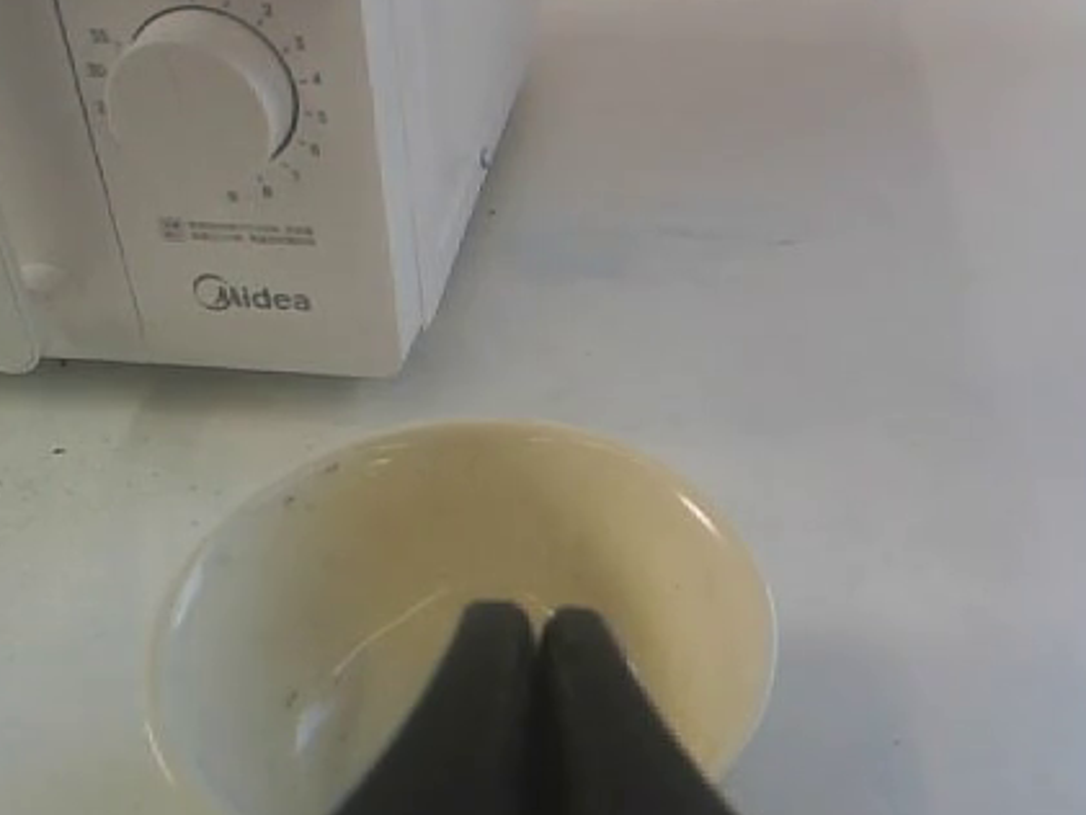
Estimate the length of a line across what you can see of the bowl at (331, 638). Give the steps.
Actual span ~ 12.9 cm
Edge pixels: (147, 685), (752, 563)
Span in the image = sqrt((752 - 147)**2 + (685 - 563)**2) = 617 px
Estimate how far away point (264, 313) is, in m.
0.380
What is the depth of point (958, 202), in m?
0.498
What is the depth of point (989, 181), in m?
0.510
